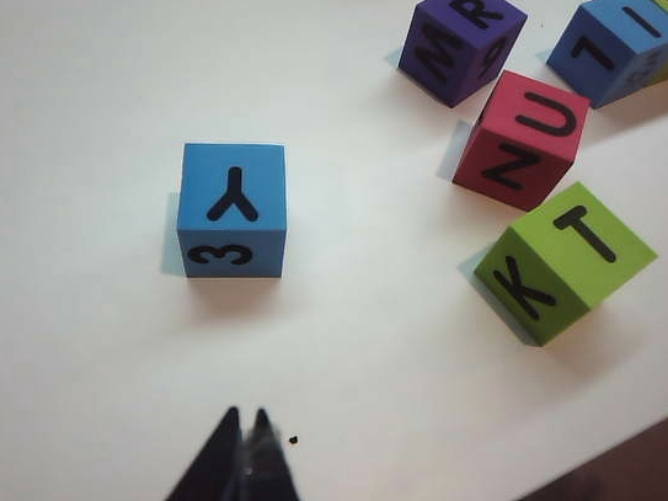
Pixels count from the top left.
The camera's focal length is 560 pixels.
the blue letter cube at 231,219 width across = 4.9 centimetres
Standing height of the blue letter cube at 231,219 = 5.1 centimetres
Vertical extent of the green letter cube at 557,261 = 5.0 centimetres
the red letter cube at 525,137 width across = 5.2 centimetres
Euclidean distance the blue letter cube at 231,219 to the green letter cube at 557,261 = 15.1 centimetres
